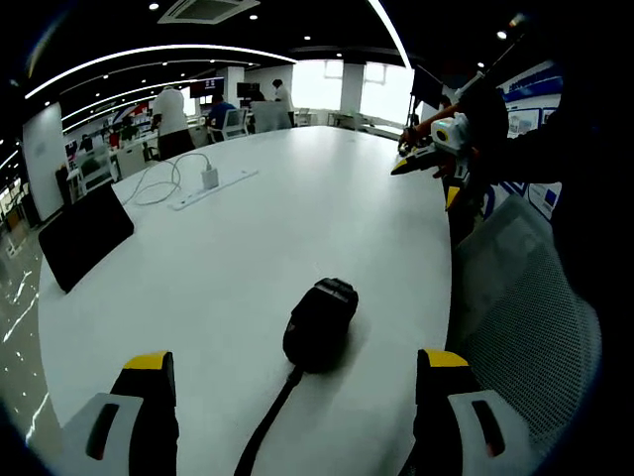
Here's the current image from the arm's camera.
How far from the camera would you say the dark strap @ <269, 420> is? (Unit: centimeters) Leave out the unit.
15.2
Is the spot at pixel <345, 91> nearer the camera than the spot at pixel <362, 256>, or is it the reverse?
spot at pixel <362, 256>
Measure how much further back the spot at pixel <438, 121> is relative to the spot at pixel <262, 419>. (Unit: centimeters) Leave out the unit.
12.9
The spot at pixel <199, 368>: less than 8 cm from camera? Reply YES or NO.
NO
Relative to the camera, is the spot at pixel <147, 237> nearer than the spot at pixel <159, 142>? Reply YES or NO.
YES
